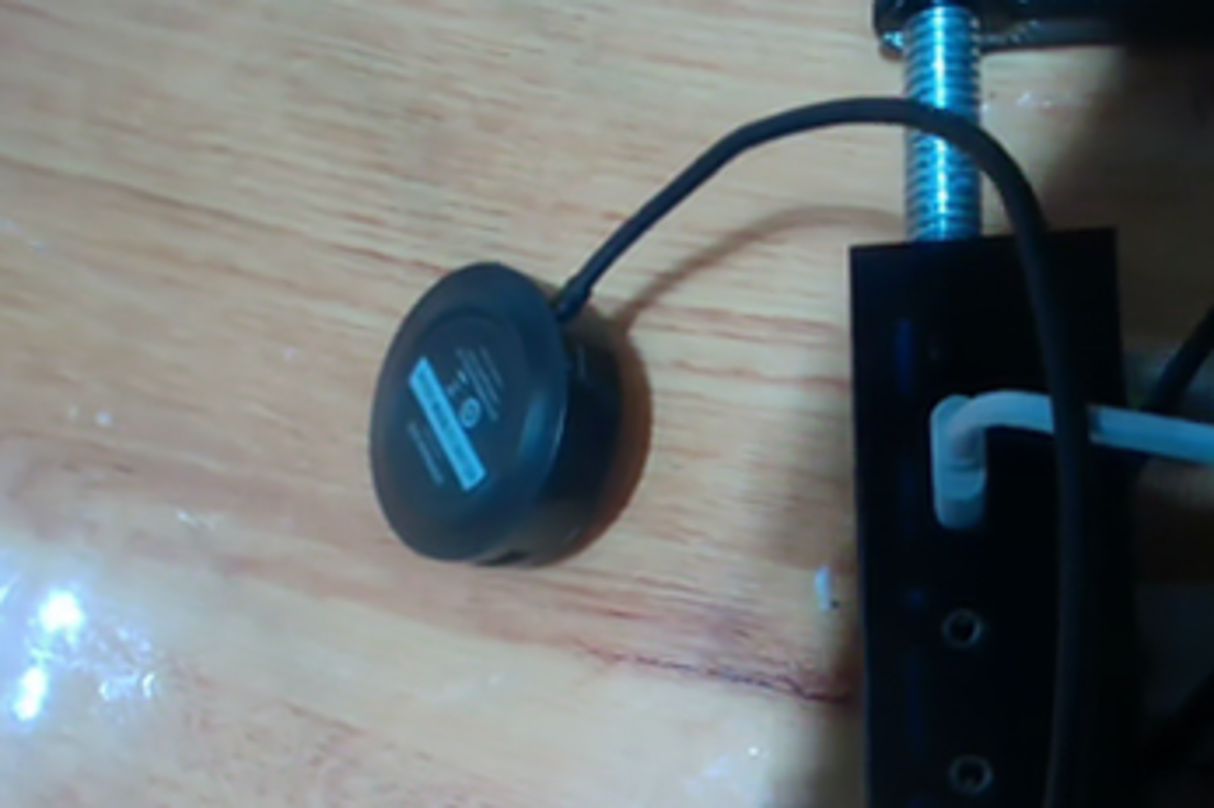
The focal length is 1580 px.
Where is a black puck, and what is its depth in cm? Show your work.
Pixel: (495, 431)
Edge pixels: (496, 264), (496, 561)
Apparent size = 561 - 264 = 297 px
Physical size: about 5.9 cm
Depth = focal length * physical size / apparent size = 1580 * 5.9 / 297 = 31.4 cm
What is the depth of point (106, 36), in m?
0.38
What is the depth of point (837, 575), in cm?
32.9
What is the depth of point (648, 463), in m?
0.34
